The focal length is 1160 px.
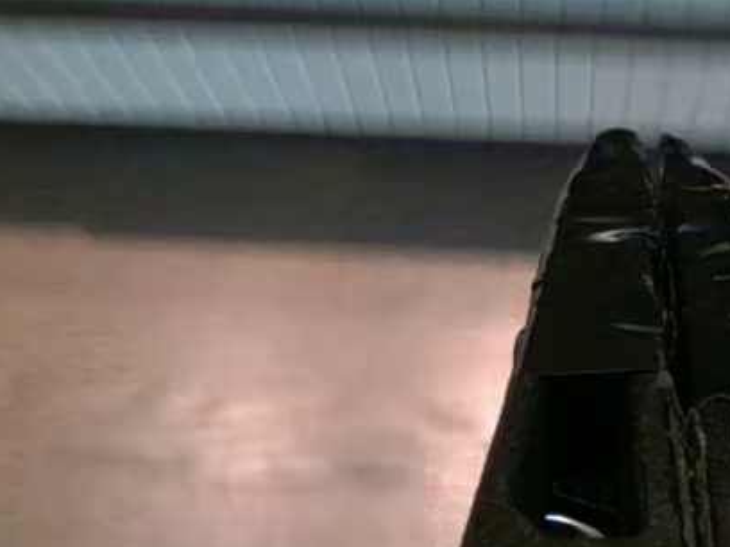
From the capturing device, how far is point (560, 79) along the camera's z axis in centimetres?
65.3

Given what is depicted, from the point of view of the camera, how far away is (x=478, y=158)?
0.866 metres

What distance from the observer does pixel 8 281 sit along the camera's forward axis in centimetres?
89.6

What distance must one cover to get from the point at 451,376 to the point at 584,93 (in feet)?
0.787

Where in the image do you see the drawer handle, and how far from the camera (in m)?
[358, 18], 0.614 m

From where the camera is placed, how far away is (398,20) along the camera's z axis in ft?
2.004

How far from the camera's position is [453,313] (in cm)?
82.8

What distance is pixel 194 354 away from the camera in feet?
2.797

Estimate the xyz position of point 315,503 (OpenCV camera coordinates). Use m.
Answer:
(-0.030, 0.155, 0.801)

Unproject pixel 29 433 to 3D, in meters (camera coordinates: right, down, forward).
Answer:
(-0.229, 0.111, 0.854)

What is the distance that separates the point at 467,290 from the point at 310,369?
0.407ft

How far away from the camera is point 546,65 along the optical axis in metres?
0.639

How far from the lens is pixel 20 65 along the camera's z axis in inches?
28.71
